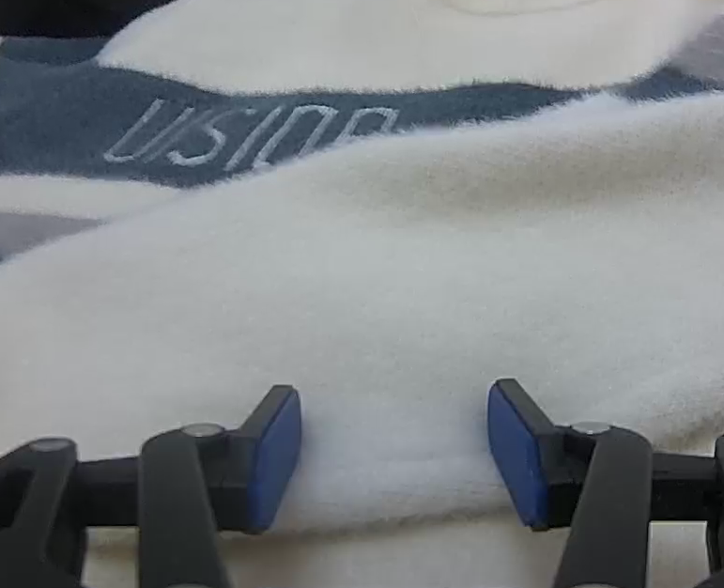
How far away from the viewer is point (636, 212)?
0.184m

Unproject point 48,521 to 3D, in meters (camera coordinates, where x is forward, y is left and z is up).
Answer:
(0.071, 0.036, -0.027)

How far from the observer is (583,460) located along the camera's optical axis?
0.097 m

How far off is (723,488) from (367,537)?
7.2 centimetres

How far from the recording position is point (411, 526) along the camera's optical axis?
0.427 ft

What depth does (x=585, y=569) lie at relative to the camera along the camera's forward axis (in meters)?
0.064

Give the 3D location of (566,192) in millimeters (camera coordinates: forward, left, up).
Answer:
(191, -59, 29)

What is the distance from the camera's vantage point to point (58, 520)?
74mm

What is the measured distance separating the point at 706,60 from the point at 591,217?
9.4 centimetres

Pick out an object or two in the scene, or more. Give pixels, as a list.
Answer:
- cream sweater (383, 239)

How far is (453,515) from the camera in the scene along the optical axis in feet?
0.426

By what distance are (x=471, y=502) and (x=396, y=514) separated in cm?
1.5

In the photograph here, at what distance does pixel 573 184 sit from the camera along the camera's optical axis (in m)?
0.190

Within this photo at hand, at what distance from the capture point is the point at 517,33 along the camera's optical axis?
1.081 ft
